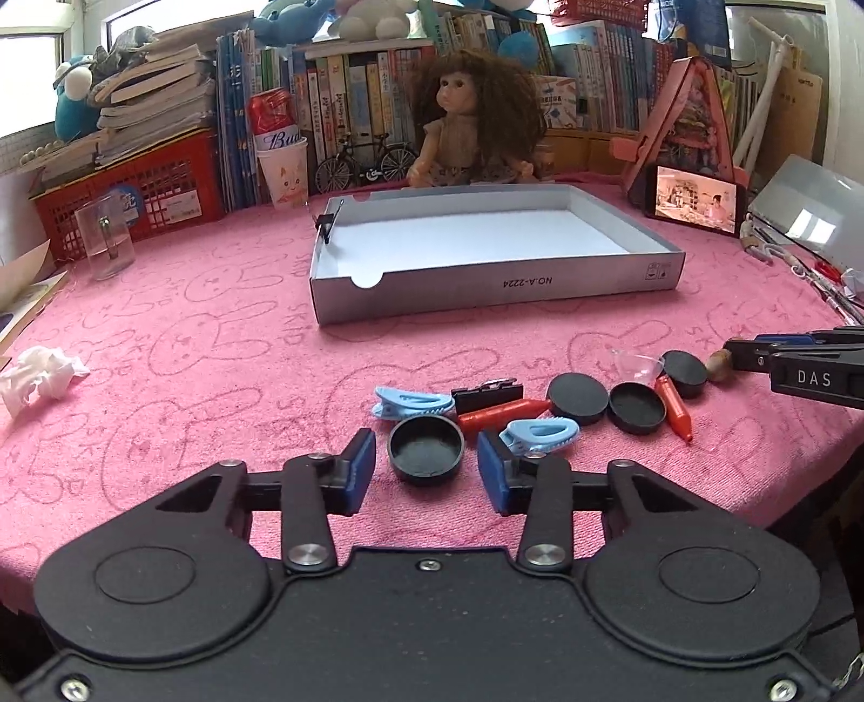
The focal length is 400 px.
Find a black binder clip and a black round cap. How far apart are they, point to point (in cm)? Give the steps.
Black binder clip: at (499, 391), depth ~ 19.4 cm
Black round cap: at (577, 398), depth ~ 19.9 cm
Offset in the image plane ~ 4.3 cm
Depth offset = 19.9 - 19.4 = 0.5 cm
Distance = sqrt(offset in the image plane**2 + depth offset**2) = sqrt(4.3**2 + 0.5**2) = 4.3 cm
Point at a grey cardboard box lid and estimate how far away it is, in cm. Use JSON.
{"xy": [403, 252], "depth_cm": 37.0}
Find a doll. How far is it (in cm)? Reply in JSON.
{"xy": [478, 115], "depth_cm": 50.5}
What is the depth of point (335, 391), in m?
0.220
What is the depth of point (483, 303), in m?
0.283
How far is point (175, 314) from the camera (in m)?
0.304
